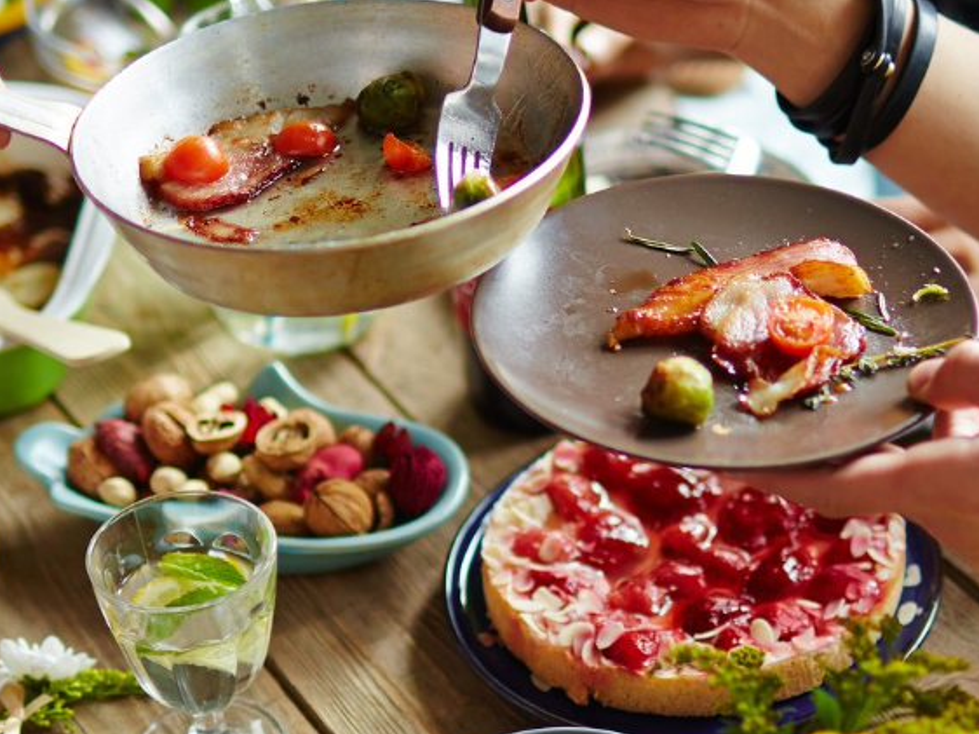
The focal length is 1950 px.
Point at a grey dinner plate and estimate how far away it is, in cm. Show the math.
Pixel: (622, 274)
Edges: (476, 316), (978, 316)
Size in the image = 978 - 476 = 502 px
Real size ≈ 23.6 cm
Distance = focal length × real size / size in the image = 1950 × 23.6 / 502 = 91.7 cm
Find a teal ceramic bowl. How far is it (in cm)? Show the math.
Pixel: (290, 551)
Edges: (13, 457), (462, 499)
Size in the image = √((462 - 13)² + (499 - 457)²) = 451 px
Real size ≈ 25.0 cm
Distance = focal length × real size / size in the image = 1950 × 25.0 / 451 = 108.1 cm
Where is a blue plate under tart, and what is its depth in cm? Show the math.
Pixel: (614, 719)
Edges: (457, 645), (922, 640)
Size in the image = √((922 - 457)² + (645 - 640)²) = 465 px
Real size ≈ 23.3 cm
Distance = focal length × real size / size in the image = 1950 × 23.3 / 465 = 97.7 cm
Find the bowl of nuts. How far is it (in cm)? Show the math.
Pixel: (258, 462)
Edges: (13, 441), (467, 489)
Size in the image = √((467 - 13)² + (489 - 441)²) = 457 px
Real size ≈ 25.2 cm
Distance = focal length × real size / size in the image = 1950 × 25.2 / 457 = 107.5 cm
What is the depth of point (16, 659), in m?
0.979
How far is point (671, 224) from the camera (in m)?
0.965
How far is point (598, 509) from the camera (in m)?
1.011
